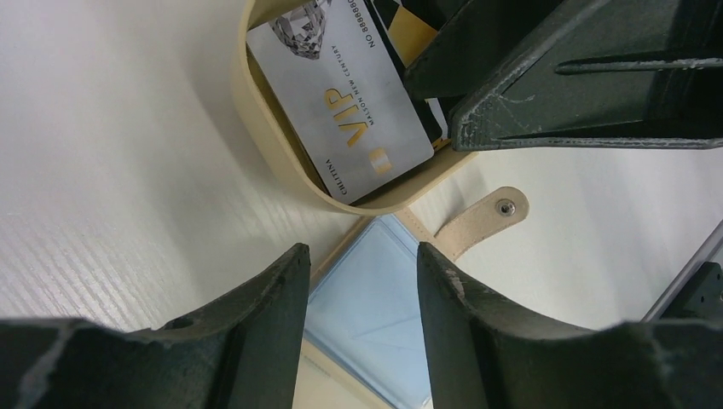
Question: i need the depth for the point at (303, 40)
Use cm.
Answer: About 16 centimetres.

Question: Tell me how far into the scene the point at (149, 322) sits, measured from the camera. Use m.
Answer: Roughly 0.15 metres from the viewpoint.

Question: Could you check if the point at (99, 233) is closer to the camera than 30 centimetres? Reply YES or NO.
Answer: YES

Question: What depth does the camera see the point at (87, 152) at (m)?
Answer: It's 0.14 metres away.

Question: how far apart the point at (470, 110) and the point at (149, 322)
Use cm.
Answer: My estimate is 15 centimetres.

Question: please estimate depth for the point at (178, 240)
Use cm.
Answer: Roughly 15 centimetres.

